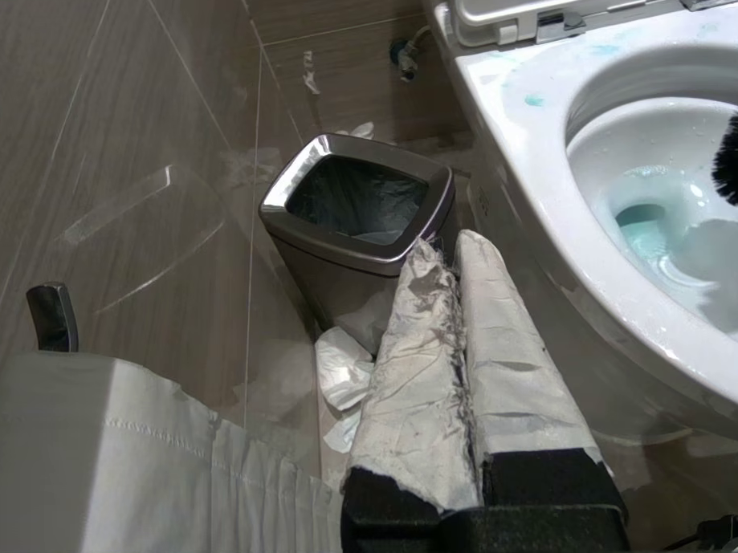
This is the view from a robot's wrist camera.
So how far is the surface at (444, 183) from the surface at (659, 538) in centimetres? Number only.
49.0
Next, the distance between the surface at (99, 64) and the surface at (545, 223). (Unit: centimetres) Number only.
35.9
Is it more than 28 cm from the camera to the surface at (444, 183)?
yes
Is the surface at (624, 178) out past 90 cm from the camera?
no
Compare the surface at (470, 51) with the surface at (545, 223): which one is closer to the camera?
surface at (545, 223)
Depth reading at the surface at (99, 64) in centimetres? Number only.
38.9
